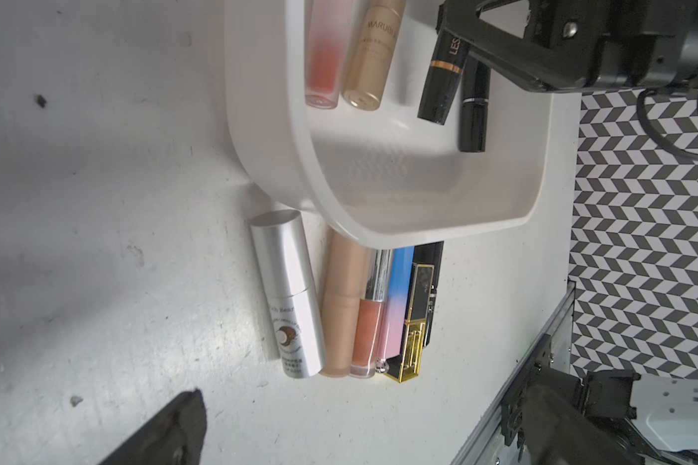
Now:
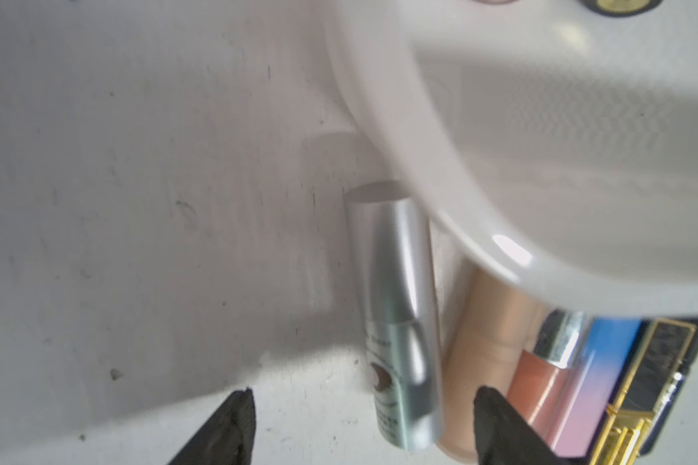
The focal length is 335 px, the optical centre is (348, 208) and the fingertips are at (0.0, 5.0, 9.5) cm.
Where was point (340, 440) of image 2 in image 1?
[258, 402]
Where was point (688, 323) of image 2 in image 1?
[430, 264]
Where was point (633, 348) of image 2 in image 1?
[410, 283]
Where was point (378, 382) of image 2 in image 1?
[286, 338]
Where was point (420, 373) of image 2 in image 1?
[311, 324]
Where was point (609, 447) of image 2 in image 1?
[409, 345]
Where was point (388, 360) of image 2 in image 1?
[292, 320]
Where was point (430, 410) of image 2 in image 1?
[318, 348]
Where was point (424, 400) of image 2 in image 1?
[315, 342]
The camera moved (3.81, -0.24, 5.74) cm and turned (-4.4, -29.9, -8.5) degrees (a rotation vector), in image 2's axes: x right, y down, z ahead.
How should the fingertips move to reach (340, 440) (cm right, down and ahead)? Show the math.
In image 1: (258, 402)
Lens distortion: small
With the camera's turn undone = (258, 402) rotated by (4.4, 29.9, 8.5) degrees = (412, 364)
Shift in y = 364 − 440 = -76 px
Pixels from centre = 364 − 208 = 156 px
Depth = (focal length × move down − pixels from centre × move ahead) ÷ shift = (335 × (-0.24) − 156 × 5.74) ÷ (-76) = (-80.4 − 895.44) ÷ (-76) = -975.84 ÷ (-76) = 12.8 cm
Right of the camera ≈ -0.3 cm
Down from the camera ≈ 8.3 cm
Offset = (right, down, depth) − fingertips = (-0.3, 8.3, 12.8) − (0.0, 5.0, 9.5) = (-0.3, 3.3, 3.3) cm
Between the fingers? no
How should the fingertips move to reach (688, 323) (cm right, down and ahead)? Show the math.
In image 1: (430, 264)
Lens distortion: small
With the camera's turn undone = (430, 264) rotated by (4.4, 29.9, 8.5) degrees = (651, 282)
Shift in y = 282 − 323 = -41 px
Pixels from centre = 282 − 208 = 74 px
Depth = (focal length × move down − pixels from centre × move ahead) ÷ shift = (335 × (-0.24) − 74 × 5.74) ÷ (-41) = (-80.4 − 424.76) ÷ (-41) = -505.16 ÷ (-41) = 12.3 cm
Right of the camera ≈ 12.5 cm
Down from the camera ≈ 3.9 cm
Offset = (right, down, depth) − fingertips = (12.5, 3.9, 12.3) − (0.0, 5.0, 9.5) = (12.5, -1.1, 2.8) cm
Between the fingers? no
